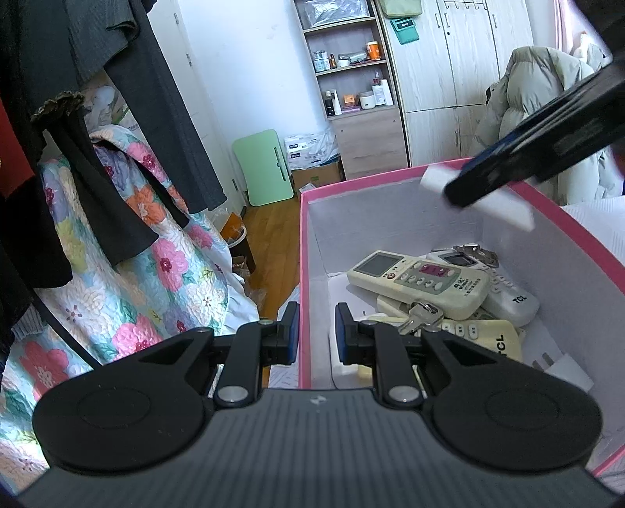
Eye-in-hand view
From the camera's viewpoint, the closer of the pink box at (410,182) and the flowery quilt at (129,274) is the pink box.
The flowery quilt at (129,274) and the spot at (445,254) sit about 30 inches from each other.
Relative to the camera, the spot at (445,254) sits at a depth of 12 inches.
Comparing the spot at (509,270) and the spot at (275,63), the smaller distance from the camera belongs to the spot at (509,270).
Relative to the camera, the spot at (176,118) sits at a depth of 27 inches.
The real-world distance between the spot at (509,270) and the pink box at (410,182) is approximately 6 inches.
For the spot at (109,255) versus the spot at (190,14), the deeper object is the spot at (190,14).
